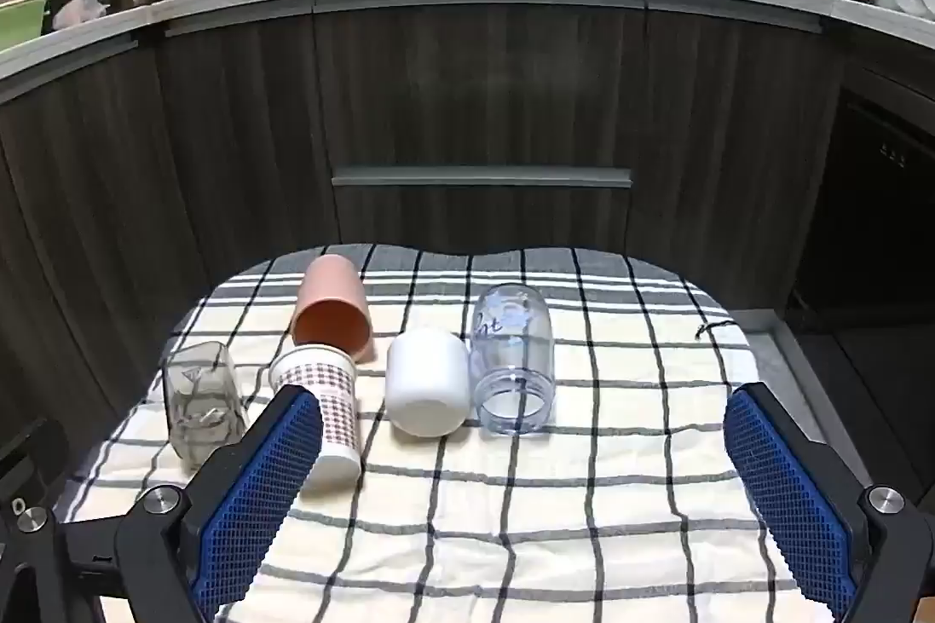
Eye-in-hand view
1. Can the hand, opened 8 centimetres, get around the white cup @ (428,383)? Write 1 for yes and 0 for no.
1
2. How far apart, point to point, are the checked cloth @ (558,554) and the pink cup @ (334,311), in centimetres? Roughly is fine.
27
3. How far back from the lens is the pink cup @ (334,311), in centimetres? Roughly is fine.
43
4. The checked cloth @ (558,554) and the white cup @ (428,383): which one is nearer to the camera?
checked cloth
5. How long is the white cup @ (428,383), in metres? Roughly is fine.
0.09
